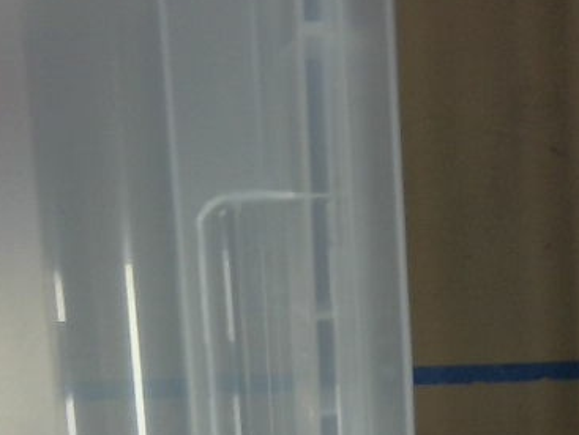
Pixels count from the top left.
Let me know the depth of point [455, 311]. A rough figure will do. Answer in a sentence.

The range from the camera to point [455, 311] is 0.39 m.

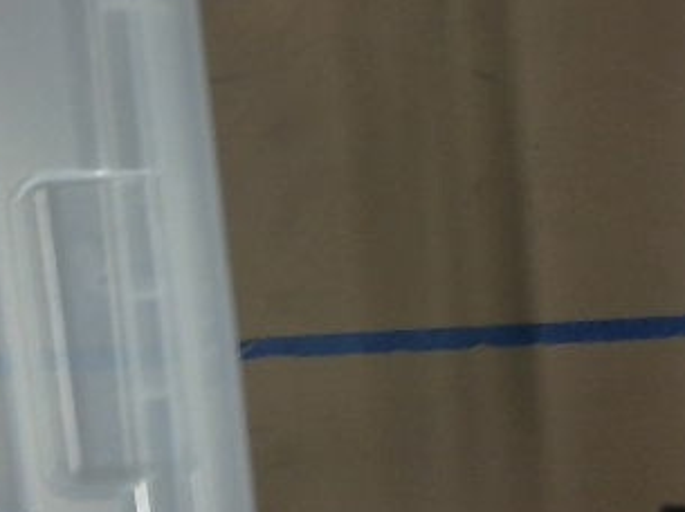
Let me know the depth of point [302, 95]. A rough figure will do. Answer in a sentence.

The range from the camera to point [302, 95] is 0.45 m.

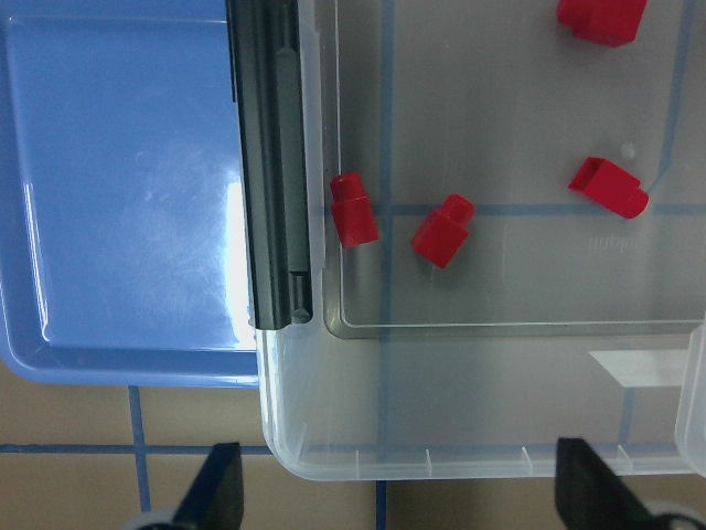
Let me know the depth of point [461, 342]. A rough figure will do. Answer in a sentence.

The range from the camera to point [461, 342] is 0.48 m.

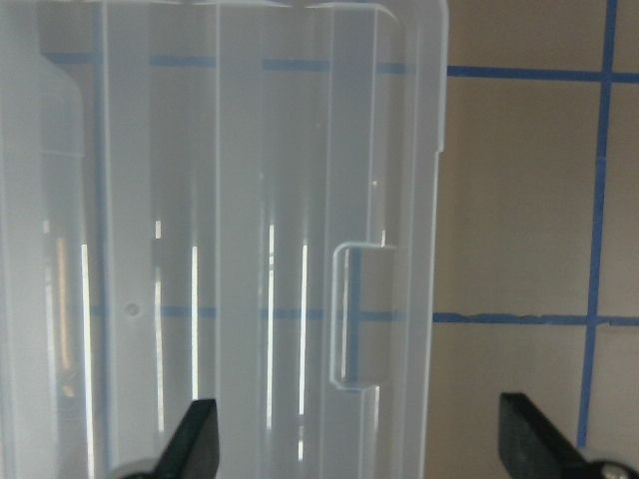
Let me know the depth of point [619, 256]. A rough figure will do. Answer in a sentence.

The range from the camera to point [619, 256] is 0.46 m.

